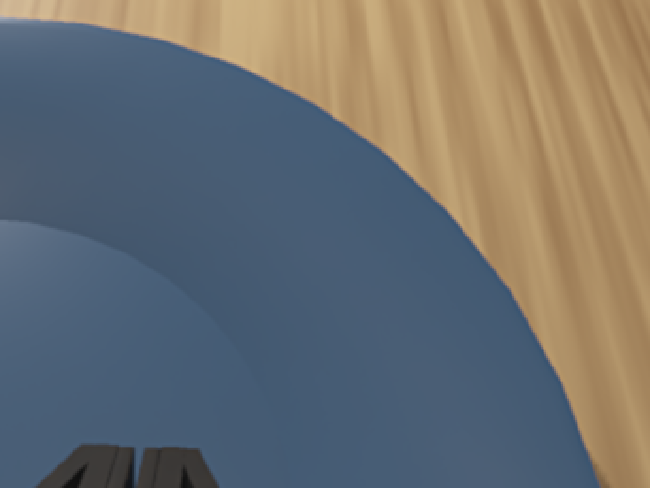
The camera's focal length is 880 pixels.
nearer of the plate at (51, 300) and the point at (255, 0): The plate at (51, 300)
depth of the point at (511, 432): 0.15m
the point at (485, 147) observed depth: 0.21m
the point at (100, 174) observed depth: 0.18m
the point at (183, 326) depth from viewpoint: 0.17m
